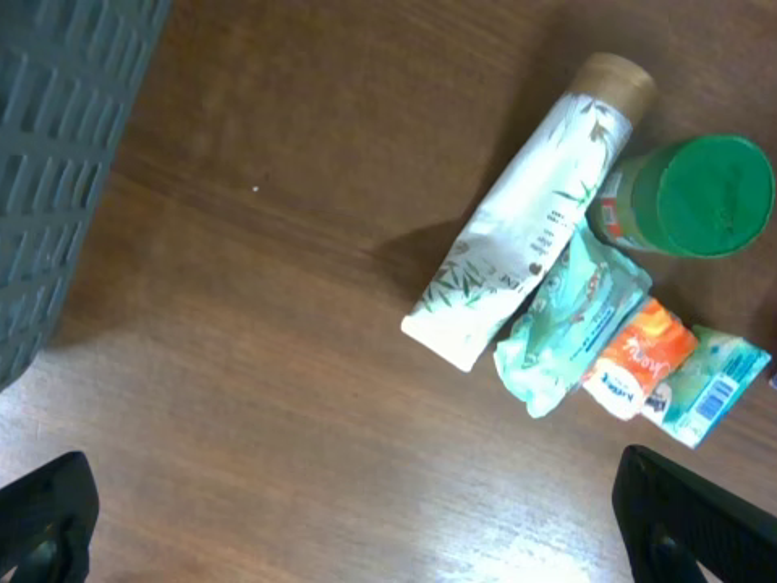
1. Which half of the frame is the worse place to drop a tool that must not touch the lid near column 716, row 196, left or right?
right
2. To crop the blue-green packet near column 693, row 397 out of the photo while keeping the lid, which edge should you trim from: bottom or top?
bottom
